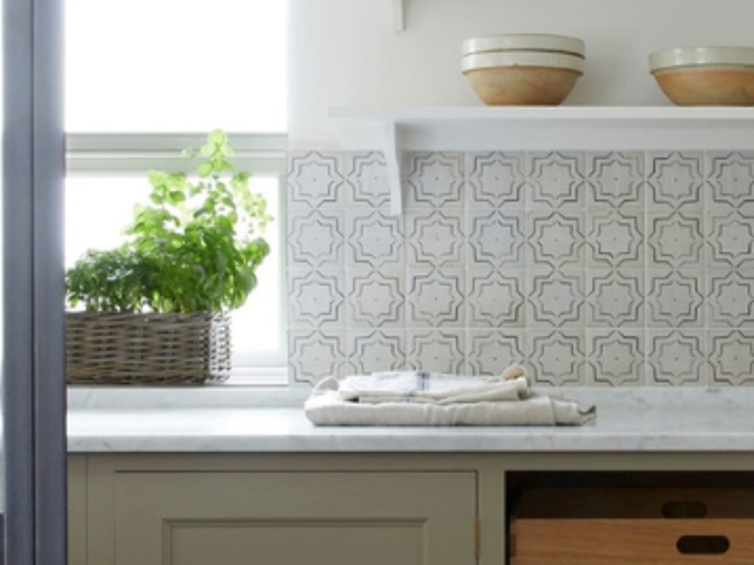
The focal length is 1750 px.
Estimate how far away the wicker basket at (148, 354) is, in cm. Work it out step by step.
Opposite edges: (64, 349), (230, 350)
True size: about 33.1 cm
Apparent size = sqrt((230 - 64)^2 + (350 - 349)^2) = 166 px
Distance from the camera = focal length * true size / apparent size = 1750 * 33.1 / 166 = 348.9 cm
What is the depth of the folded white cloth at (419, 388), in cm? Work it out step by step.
Opposite edges: (335, 388), (529, 384)
True size: about 34.8 cm
Apparent size = sqrt((529 - 335)^2 + (388 - 384)^2) = 194 px
Distance from the camera = focal length * true size / apparent size = 1750 * 34.8 / 194 = 313.9 cm
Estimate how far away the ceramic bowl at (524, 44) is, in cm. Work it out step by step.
Opposite edges: (463, 43), (585, 46)
True size: about 23.5 cm
Apparent size = sqrt((585 - 463)^2 + (46 - 43)^2) = 122 px
Distance from the camera = focal length * true size / apparent size = 1750 * 23.5 / 122 = 337.1 cm
